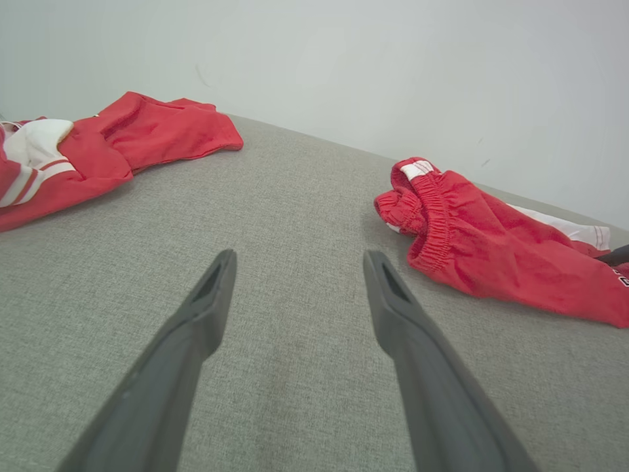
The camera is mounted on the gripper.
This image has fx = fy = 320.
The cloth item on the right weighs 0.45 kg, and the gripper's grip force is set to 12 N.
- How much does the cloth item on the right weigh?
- 0.45 kg
- Which is closer to the camera if you compare the spot at (116,273) and the spot at (87,134)? Answer in JSON.
- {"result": "spot at (116,273)"}
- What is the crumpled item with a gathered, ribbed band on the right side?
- It is a piece of clothing made of fabric.
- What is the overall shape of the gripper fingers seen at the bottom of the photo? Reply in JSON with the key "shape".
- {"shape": "long and tapered"}
- Depth-wise, which is further back, the spot at (230,421) or the spot at (269,280)? Answer in JSON.
- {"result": "spot at (269,280)"}
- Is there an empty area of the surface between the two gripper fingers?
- Yes, there is.
